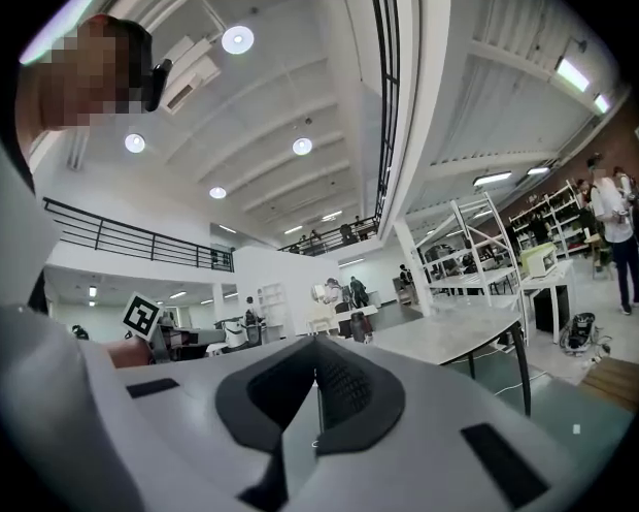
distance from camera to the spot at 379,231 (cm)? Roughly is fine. 497 cm
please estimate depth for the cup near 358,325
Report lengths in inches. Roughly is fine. 37 in
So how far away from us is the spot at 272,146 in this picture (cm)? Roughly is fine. 464 cm
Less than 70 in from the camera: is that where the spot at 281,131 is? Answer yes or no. no
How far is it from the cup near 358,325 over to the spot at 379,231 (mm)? 4562 mm
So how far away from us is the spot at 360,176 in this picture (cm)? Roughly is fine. 557 cm
